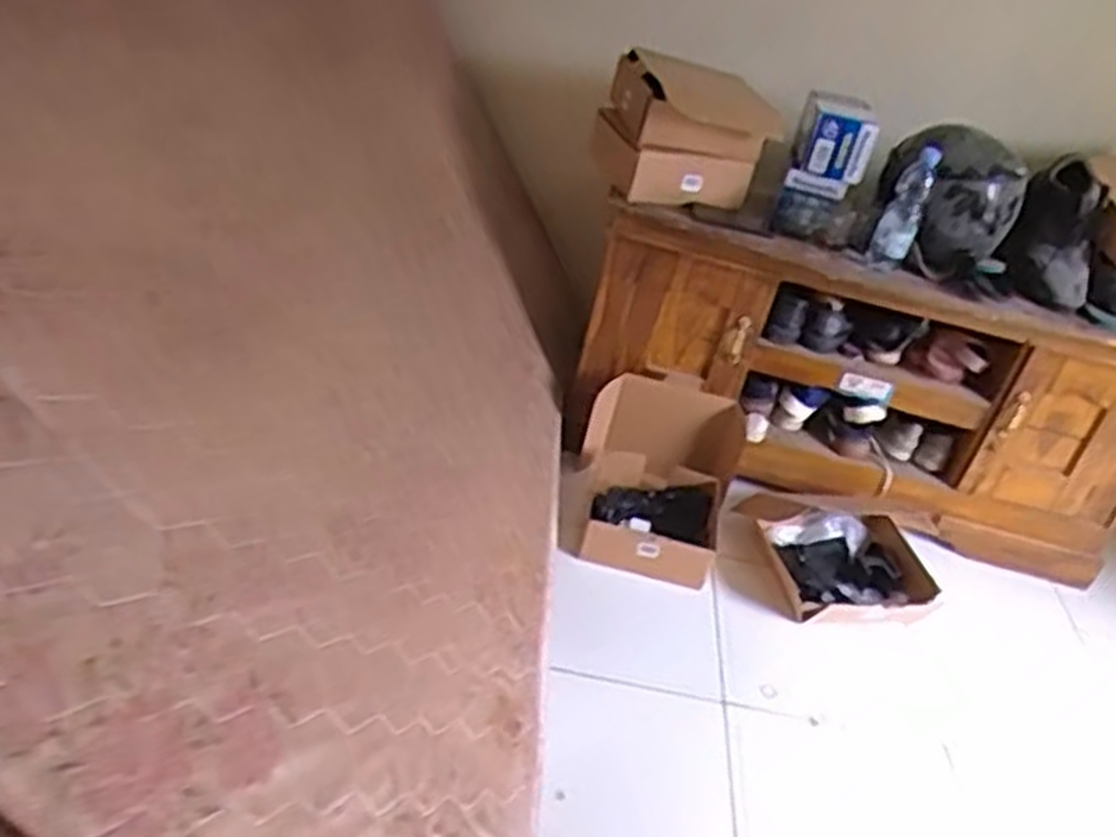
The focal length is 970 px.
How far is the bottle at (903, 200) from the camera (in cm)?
181.0
